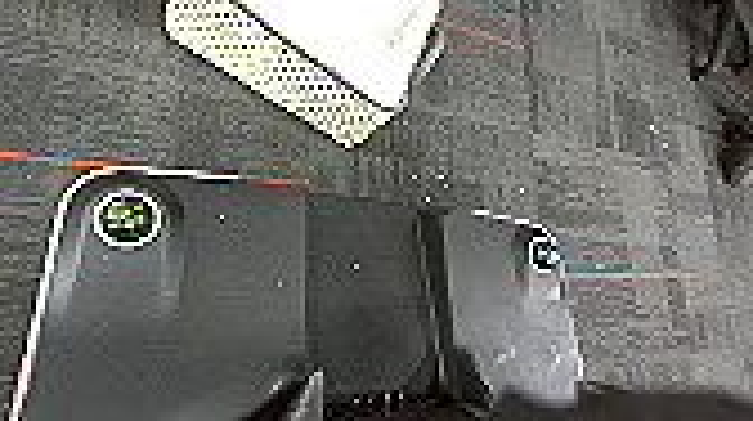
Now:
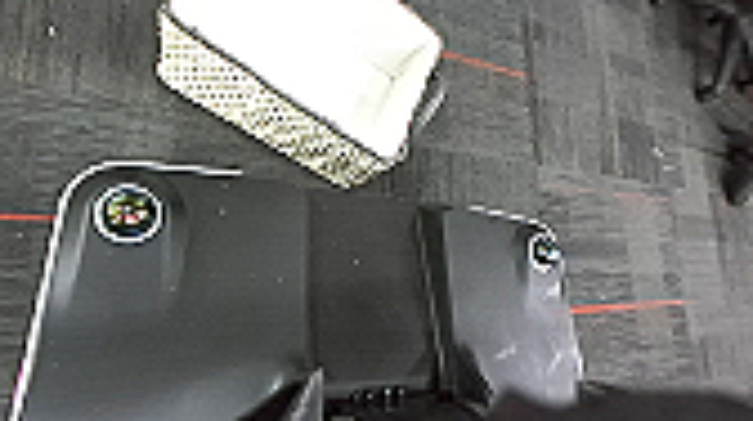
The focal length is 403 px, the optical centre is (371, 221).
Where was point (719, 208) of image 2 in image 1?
[715, 185]
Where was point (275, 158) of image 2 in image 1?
[277, 114]
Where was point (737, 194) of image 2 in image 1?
[733, 172]
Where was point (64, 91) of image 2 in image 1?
[74, 41]
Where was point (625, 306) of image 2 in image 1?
[621, 275]
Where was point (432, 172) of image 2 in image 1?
[432, 136]
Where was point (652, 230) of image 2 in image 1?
[648, 203]
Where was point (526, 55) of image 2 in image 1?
[524, 28]
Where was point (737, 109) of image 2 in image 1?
[732, 88]
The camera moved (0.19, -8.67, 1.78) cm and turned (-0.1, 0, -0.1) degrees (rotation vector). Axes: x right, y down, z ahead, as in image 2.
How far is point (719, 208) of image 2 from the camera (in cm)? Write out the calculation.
Same point in image 1: (715, 185)
Lens distortion: small
Corrected for the turn = (715, 185) rotated by (0.1, 0, 0.1) degrees = (715, 185)
Parallax in y = 185 − 208 = -23 px
Pixels from centre = 185 − 221 = -36 px
Depth = (focal length × move down − pixels from centre × move ahead) ÷ parallax = (403 × (-8.67) − (-36) × 1.78) ÷ (-23) = (-3494.01 − (-64.08)) ÷ (-23) = -3429.93 ÷ (-23) = 149.1 cm
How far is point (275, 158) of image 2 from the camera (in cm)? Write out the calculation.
Same point in image 1: (277, 114)
Lens distortion: small
Corrected for the turn = (277, 114) rotated by (0.1, 0, 0.1) degrees = (277, 113)
Parallax in y = 113 − 158 = -45 px
Pixels from centre = 113 − 221 = -108 px
Depth = (focal length × move down − pixels from centre × move ahead) ÷ parallax = (403 × (-8.67) − (-108) × 1.78) ÷ (-45) = (-3494.01 − (-192.24)) ÷ (-45) = -3301.77 ÷ (-45) = 73.4 cm
